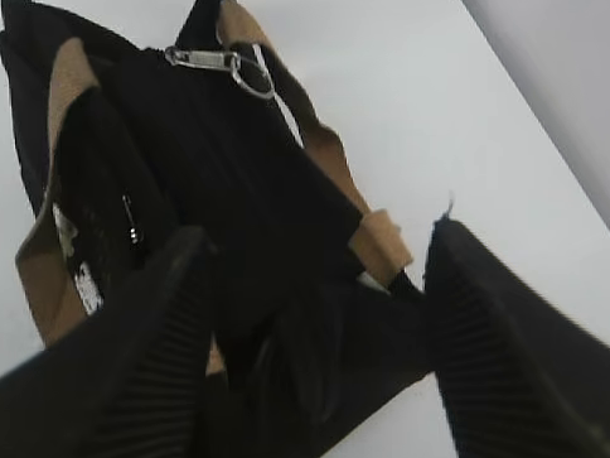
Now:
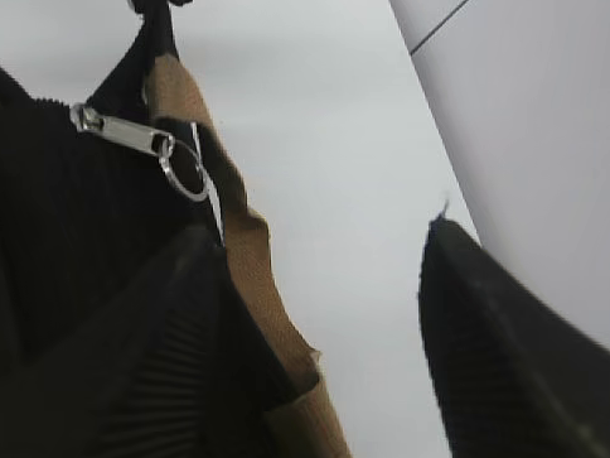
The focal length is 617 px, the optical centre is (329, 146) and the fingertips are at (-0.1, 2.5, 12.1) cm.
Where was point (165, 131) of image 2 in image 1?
[232, 51]
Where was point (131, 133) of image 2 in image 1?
[209, 58]
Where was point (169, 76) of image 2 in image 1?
[232, 12]
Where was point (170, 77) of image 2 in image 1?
[233, 13]
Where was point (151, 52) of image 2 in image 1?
out of view
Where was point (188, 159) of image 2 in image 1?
[253, 69]
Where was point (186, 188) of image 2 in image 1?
[255, 90]
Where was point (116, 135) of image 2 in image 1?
[198, 62]
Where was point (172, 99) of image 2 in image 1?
[237, 29]
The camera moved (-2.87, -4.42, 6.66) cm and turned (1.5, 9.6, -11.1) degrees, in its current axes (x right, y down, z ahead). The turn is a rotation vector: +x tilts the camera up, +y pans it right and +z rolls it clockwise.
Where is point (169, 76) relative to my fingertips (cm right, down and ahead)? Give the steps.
Match in image 1: (232, 12)
Lens distortion: small
Without the rotation = (232, 12) rotated by (-1.5, -9.6, 11.1) degrees = (151, -3)
Disparity in y = -3 - 76 = -79 px
Pixels from centre = -3 - 146 = -149 px
Depth = (focal length * move down - pixels from centre * move ahead) / disparity = (617 * (-4.42) - (-149) * 6.66) / (-79) = (-2727.14 - (-992.34)) / (-79) = -1734.8 / (-79) = 22.0 cm
Right of the camera = (x - centre x) * depth / focal length = (169 - 329) * 22.0 / 617 = -5.7 cm
Down from the camera = (y - centre y) * depth / focal length = (76 - 146) * 22.0 / 617 = -2.5 cm
From the fingertips = (right, down, depth) - fingertips = (-5.7, -2.5, 22.0) - (-0.1, 2.5, 12.1) = (-5.6, -5.0, 9.9) cm
If I closed now, would that point be between the fingertips? no
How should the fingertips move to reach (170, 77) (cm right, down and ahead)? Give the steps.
Match in image 1: (233, 13)
Lens distortion: small
Without the rotation = (233, 13) rotated by (-1.5, -9.6, 11.1) degrees = (152, -2)
Disparity in y = -2 - 77 = -79 px
Pixels from centre = -2 - 146 = -148 px
Depth = (focal length * move down - pixels from centre * move ahead) / disparity = (617 * (-4.42) - (-148) * 6.66) / (-79) = (-2727.14 - (-985.68)) / (-79) = -1741.46 / (-79) = 22.0 cm
Right of the camera = (x - centre x) * depth / focal length = (170 - 329) * 22.0 / 617 = -5.7 cm
Down from the camera = (y - centre y) * depth / focal length = (77 - 146) * 22.0 / 617 = -2.5 cm
From the fingertips = (right, down, depth) - fingertips = (-5.7, -2.5, 22.0) - (-0.1, 2.5, 12.1) = (-5.6, -5.0, 9.9) cm
If I closed now, would that point be between the fingertips? no
